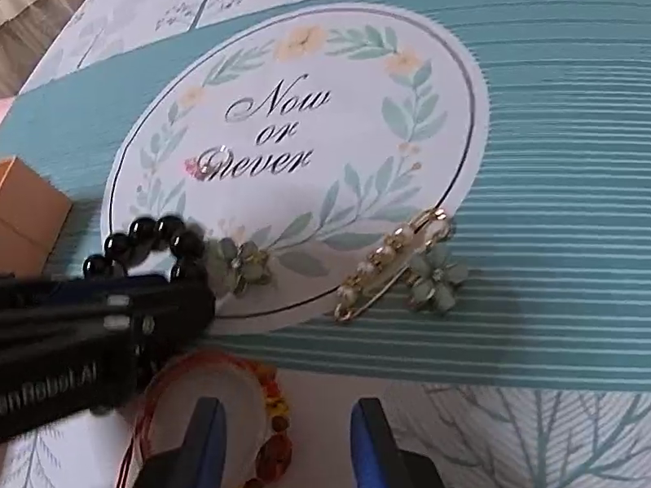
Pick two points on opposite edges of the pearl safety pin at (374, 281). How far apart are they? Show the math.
True size ~ 5.6 cm
Opposite edges: (336, 321), (443, 210)
Apparent size = sqrt((443 - 336)**2 + (321 - 210)**2) = 154 px
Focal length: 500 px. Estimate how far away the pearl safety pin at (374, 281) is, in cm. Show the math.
Distance from the camera = focal length * true size / apparent size = 500 * 5.6 / 154 = 18.2 cm
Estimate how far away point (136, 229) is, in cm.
22.1
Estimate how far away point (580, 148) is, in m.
0.161
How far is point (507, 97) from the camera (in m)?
0.185
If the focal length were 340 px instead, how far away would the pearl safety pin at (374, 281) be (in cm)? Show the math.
Distance from the camera = focal length * true size / apparent size = 340 * 5.6 / 154 = 12.4 cm
